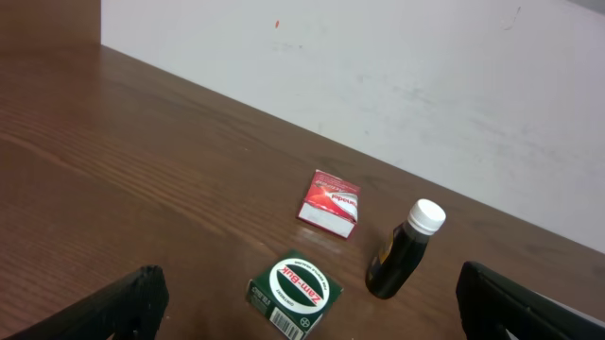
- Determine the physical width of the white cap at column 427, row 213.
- 2.9 centimeters
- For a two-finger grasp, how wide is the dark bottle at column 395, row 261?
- 3.5 centimeters
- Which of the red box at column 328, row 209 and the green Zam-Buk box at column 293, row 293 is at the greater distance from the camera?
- the red box
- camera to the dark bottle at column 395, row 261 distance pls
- 29.9 centimeters
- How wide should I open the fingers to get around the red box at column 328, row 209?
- 6.4 centimeters
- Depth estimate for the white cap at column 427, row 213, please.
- 27.7 centimeters
